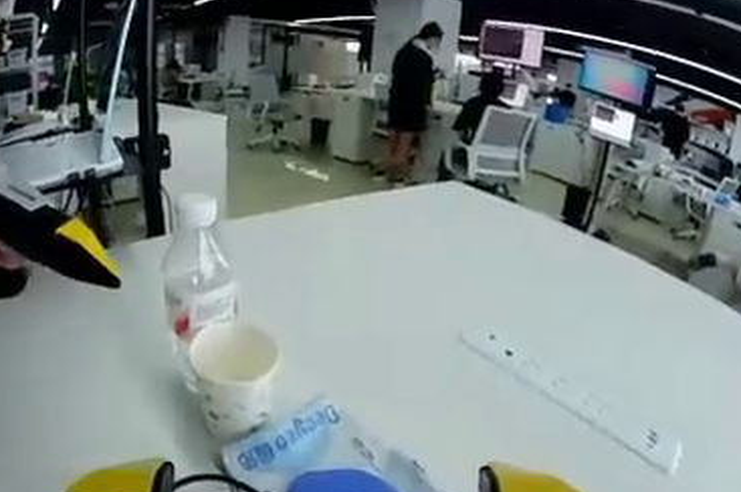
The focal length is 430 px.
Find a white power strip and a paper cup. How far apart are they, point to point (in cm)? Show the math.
White power strip: pixel (657, 448), depth ≈ 31.2 cm
Paper cup: pixel (231, 355), depth ≈ 32.4 cm
Offset in the image plane ≈ 43.1 cm
Depth offset = 32.4 − 31.2 = 1.2 cm
Total distance = √(offset in the image plane² + depth offset²) = √(43.1² + 1.2²) = 43.1 cm
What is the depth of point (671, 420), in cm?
34.3
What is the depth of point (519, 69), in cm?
295.2
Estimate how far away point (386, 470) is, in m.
0.30
